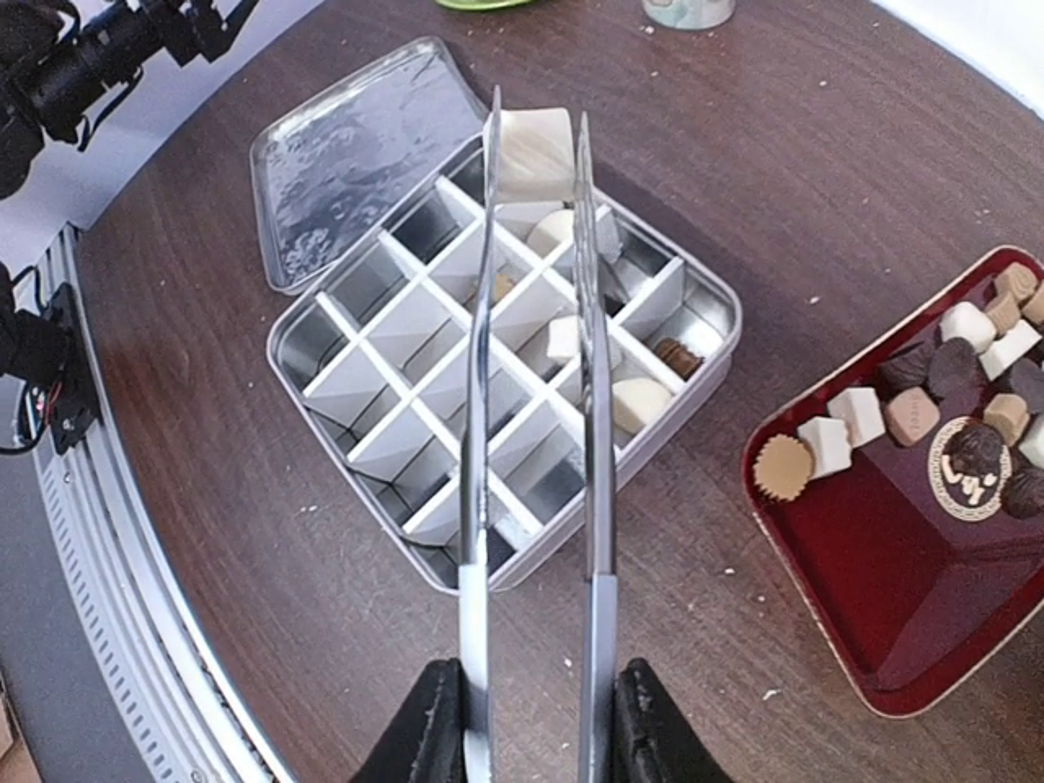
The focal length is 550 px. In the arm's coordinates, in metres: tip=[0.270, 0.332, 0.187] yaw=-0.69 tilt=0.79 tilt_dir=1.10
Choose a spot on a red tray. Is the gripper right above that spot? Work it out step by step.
Red tray: at (915, 591)
Spot straight below the gripper: (616, 618)
Offset right in the picture ≈ 0.155 m
Offset up in the picture ≈ -0.004 m
Picture right, in the arm's axes = (cos(yaw), sin(yaw)) = (cos(-0.69), sin(-0.69)) = (0.771, -0.637)
Picture up, in the arm's axes = (-sin(yaw), cos(yaw)) = (0.637, 0.771)
Move = offset right × picture right + offset up × picture up = 0.155 × (0.771, -0.637) + (-0.004) × (0.637, 0.771) = (0.117, -0.102) m
Goal = tip + move = (0.270, 0.332) + (0.117, -0.102) = (0.387, 0.230) m
Distance to move = √(0.117² + (-0.102)²) = 0.155 m
Lined up (within 0.02 m)? 0.155 ≥ 0.02, so no
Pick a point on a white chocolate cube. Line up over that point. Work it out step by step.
White chocolate cube: at (857, 406)
Spot straight below the gripper: (616, 618)
Offset right in the picture ≈ 0.123 m
Offset up in the picture ≈ 0.087 m
Picture right, in the arm's axes = (cos(yaw), sin(yaw)) = (cos(-0.69), sin(-0.69)) = (0.771, -0.637)
Picture up, in the arm's axes = (-sin(yaw), cos(yaw)) = (0.637, 0.771)
Move = offset right × picture right + offset up × picture up = 0.123 × (0.771, -0.637) + 0.087 × (0.637, 0.771) = (0.150, -0.011) m
Goal = tip + move = (0.270, 0.332) + (0.150, -0.011) = (0.420, 0.321) m
Distance to move = √(0.150² + (-0.011)²) = 0.150 m
Lined up before the move (within 0.02 m)? 0.150 ≥ 0.02, so no
